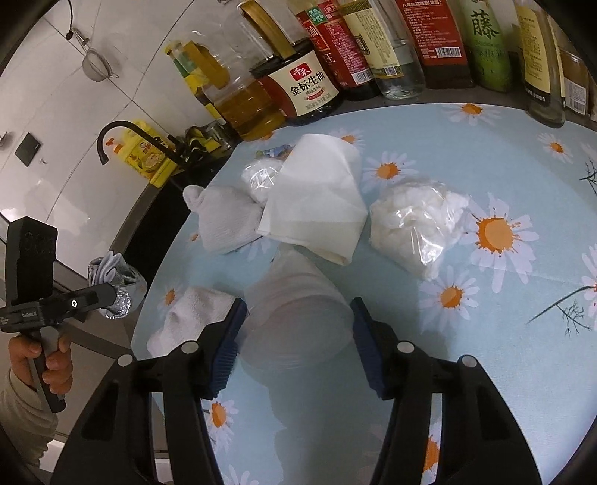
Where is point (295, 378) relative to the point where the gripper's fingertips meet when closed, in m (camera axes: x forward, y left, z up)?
(0.003, 0.001, -0.048)

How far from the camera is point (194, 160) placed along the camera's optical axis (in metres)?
0.52

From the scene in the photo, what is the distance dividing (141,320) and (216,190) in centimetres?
24.4

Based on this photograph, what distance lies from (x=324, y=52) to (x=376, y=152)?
0.17m

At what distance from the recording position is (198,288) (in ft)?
0.56

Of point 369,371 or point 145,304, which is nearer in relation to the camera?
point 369,371

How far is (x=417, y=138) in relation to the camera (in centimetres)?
17.7

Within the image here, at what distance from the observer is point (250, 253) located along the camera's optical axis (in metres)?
0.22

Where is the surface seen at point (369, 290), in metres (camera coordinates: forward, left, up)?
(0.138, -0.047, -0.026)

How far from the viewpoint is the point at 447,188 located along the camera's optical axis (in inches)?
4.05

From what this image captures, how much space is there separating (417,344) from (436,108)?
237 millimetres

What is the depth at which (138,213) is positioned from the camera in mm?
635

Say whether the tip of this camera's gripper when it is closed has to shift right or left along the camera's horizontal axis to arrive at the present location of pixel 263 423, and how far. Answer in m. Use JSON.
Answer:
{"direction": "left", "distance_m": 0.023}

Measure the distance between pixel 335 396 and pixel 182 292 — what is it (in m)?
0.22

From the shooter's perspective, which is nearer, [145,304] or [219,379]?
[219,379]

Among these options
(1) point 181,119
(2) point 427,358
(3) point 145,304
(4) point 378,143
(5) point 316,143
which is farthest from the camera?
(1) point 181,119

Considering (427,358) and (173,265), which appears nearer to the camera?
(427,358)

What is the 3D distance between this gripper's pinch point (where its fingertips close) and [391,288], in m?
0.06

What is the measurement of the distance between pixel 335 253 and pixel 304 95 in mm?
236

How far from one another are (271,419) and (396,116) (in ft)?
1.00

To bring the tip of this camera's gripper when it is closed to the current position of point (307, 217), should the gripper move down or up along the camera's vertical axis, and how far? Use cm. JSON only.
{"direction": "up", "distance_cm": 5.7}

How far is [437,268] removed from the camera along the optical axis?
107 millimetres

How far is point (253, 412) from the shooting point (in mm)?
132

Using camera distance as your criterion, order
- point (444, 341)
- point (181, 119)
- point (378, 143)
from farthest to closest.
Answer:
point (181, 119), point (378, 143), point (444, 341)

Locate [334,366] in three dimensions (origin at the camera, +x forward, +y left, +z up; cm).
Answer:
(12.3, -2.3, -7.1)

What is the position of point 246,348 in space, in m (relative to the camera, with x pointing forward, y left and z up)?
(0.115, 0.027, -0.055)

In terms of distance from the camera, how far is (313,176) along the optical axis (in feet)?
0.50
